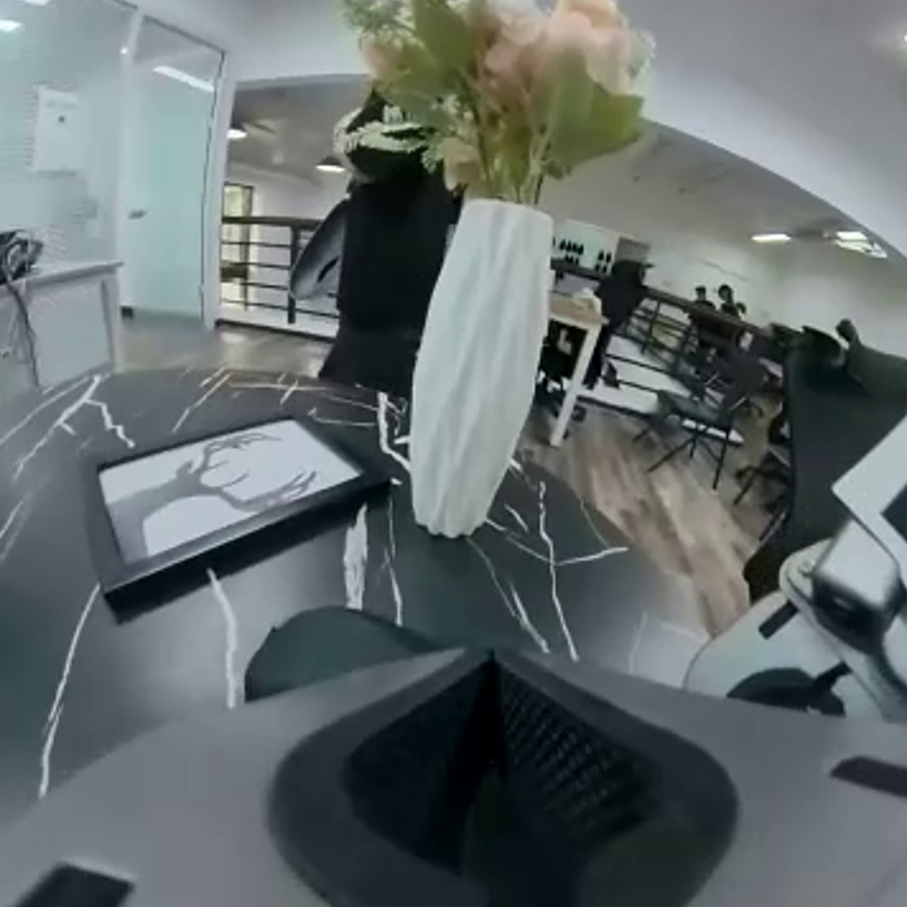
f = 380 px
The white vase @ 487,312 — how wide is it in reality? Around 6.6 cm across.
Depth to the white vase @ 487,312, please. Close to 18.7 cm.
